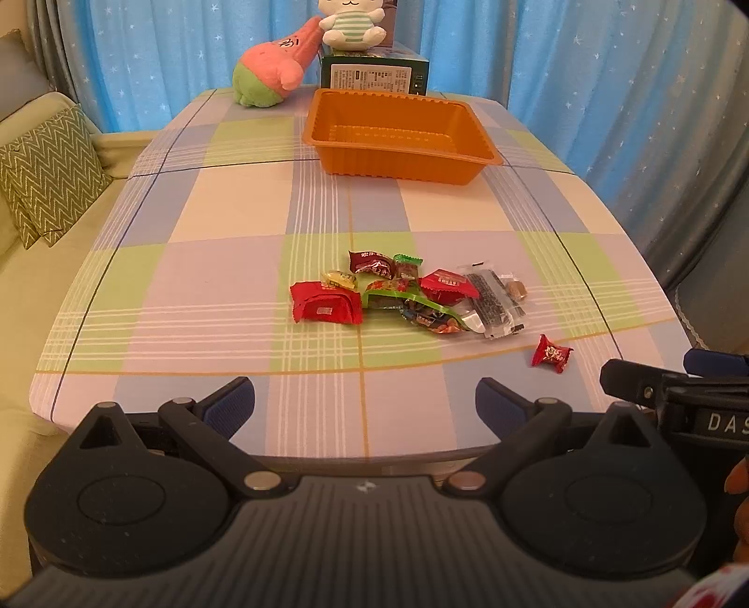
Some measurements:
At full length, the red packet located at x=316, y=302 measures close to 60 mm.
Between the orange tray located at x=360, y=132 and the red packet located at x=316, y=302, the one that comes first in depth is the red packet.
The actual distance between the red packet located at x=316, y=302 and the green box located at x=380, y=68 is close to 498 mm.
